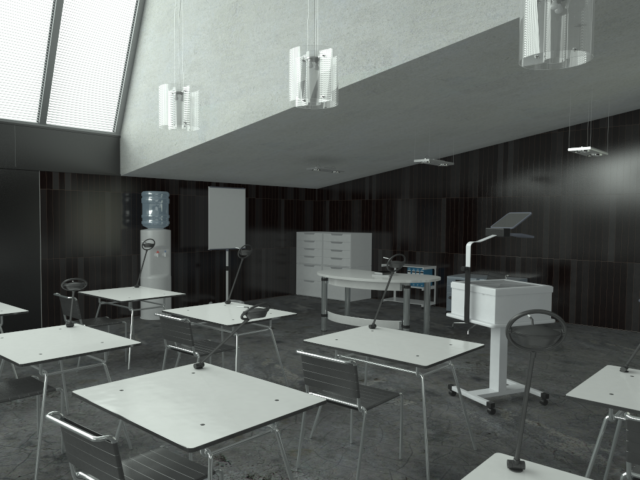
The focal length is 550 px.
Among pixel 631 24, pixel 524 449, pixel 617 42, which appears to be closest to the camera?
pixel 524 449

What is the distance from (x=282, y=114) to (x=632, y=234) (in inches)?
187

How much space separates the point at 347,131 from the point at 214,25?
1930 mm

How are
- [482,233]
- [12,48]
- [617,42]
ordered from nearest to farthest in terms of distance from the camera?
1. [617,42]
2. [12,48]
3. [482,233]

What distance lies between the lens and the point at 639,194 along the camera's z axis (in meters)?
6.99

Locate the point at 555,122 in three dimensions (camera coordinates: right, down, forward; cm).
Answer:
(308, -153, 726)

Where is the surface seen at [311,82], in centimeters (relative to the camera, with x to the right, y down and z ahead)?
(-6, -109, 382)

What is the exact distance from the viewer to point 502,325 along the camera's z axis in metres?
3.99

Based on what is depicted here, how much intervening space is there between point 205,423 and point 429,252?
23.9 feet

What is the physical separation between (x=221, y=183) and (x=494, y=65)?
518 centimetres

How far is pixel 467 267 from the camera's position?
13.7 feet

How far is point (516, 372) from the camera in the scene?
5164 mm

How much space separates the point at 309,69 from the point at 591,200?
515cm

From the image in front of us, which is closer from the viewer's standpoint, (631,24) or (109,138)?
(631,24)

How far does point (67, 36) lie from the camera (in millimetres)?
6715

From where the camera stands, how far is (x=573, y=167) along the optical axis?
24.7ft

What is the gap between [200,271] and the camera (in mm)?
8700

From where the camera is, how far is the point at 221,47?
20.2 ft

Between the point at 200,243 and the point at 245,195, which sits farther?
the point at 245,195

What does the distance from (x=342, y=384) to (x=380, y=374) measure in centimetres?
223

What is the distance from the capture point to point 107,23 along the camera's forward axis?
7.02 m

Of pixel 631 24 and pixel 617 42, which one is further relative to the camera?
pixel 617 42

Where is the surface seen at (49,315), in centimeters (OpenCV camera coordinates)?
(-342, 96, 702)
